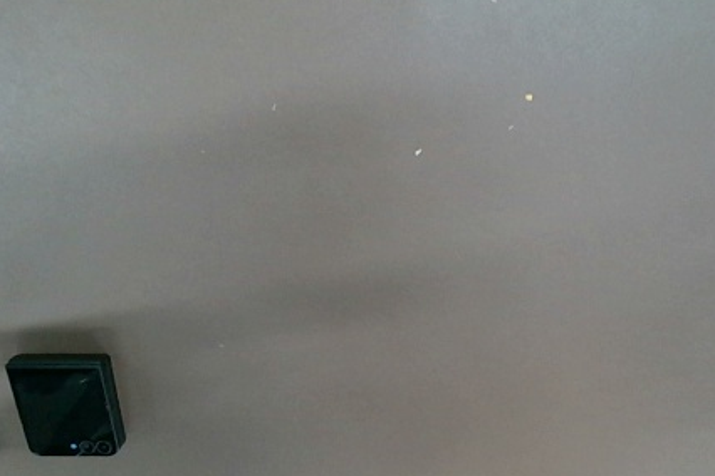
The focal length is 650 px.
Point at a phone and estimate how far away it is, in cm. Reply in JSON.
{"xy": [64, 404], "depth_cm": 48.7}
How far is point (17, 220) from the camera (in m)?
0.450
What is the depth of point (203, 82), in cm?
41.7
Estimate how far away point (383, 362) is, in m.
0.492
